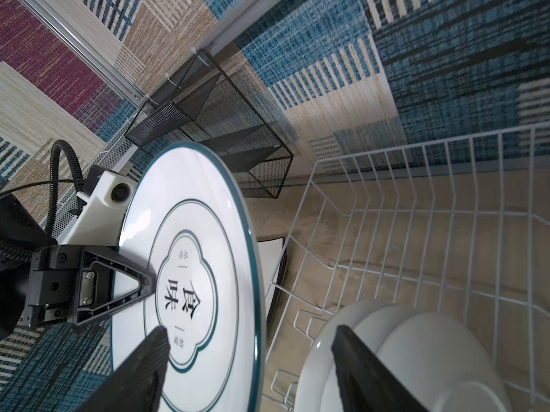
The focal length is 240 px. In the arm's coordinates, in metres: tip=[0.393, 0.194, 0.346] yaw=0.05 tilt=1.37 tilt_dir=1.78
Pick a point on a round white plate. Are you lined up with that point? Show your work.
Round white plate: pixel (188, 235)
Where the gripper would land, going straight down: (260, 348)
Gap right in the image ≈ -0.048 m
Gap up in the image ≈ 0.078 m
Image right, in the arm's axes = (cos(yaw), sin(yaw)) = (cos(0.05), sin(0.05)) = (0.999, 0.050)
Image up, in the arm's axes = (-sin(yaw), cos(yaw)) = (-0.050, 0.999)
Move = gap right × image right + gap up × image up = -0.048 × (0.999, 0.050) + 0.078 × (-0.050, 0.999) = (-0.052, 0.076) m
Goal = tip + move = (0.393, 0.194) + (-0.052, 0.076) = (0.341, 0.270) m
Length of the move = √((-0.052)² + 0.076²) = 0.092 m
Lined up (within 0.02 m)? 0.092 ≥ 0.02, so no
